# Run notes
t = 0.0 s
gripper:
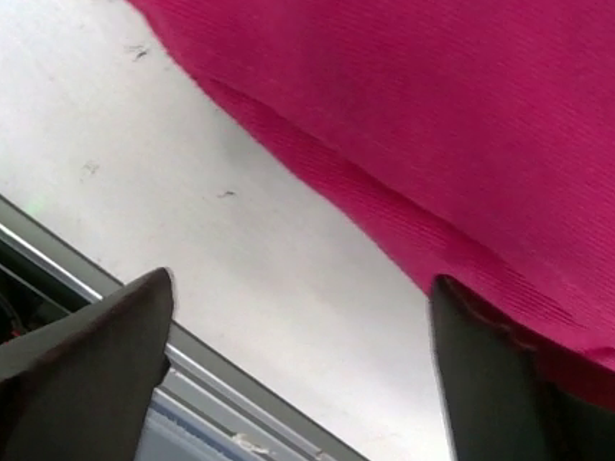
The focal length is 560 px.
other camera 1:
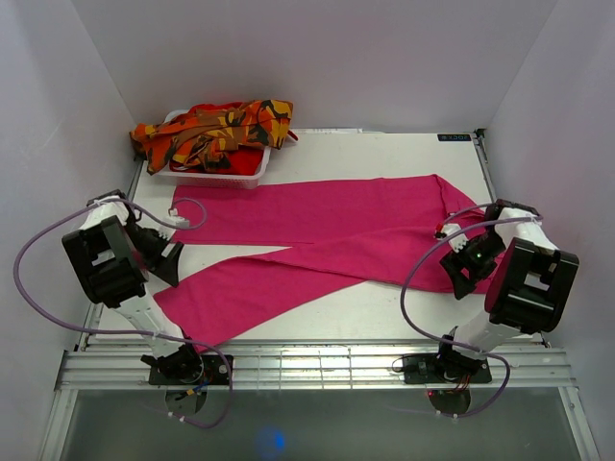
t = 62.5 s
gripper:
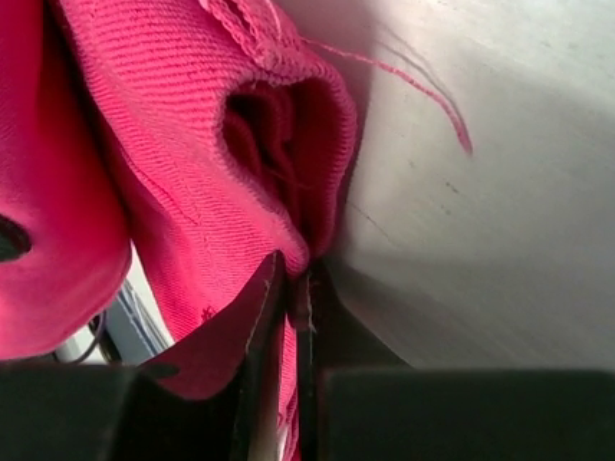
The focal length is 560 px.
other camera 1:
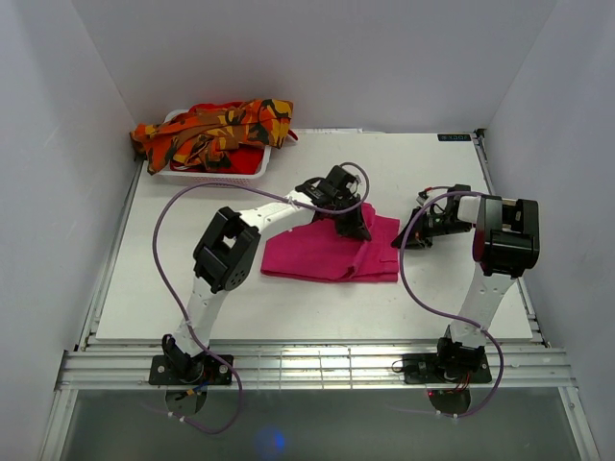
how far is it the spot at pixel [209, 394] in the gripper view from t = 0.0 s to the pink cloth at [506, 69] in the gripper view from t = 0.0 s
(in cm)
Around 22.7 centimetres.
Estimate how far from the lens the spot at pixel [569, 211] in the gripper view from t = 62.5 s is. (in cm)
Around 7.3 centimetres.
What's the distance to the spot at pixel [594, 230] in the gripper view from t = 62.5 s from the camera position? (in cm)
Around 7.1 centimetres.
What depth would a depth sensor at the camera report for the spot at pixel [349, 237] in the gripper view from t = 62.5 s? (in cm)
Around 12.7 centimetres.
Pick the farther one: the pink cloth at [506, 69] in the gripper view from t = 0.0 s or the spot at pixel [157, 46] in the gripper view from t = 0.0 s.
The spot at pixel [157, 46] in the gripper view from t = 0.0 s.
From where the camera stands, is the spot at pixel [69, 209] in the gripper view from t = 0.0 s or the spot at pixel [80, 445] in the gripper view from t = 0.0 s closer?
The spot at pixel [80, 445] in the gripper view from t = 0.0 s.
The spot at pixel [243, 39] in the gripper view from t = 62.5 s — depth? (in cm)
Around 9.4 centimetres.
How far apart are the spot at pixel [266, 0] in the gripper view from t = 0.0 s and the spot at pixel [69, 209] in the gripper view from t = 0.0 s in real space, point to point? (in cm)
Around 12.6 centimetres.
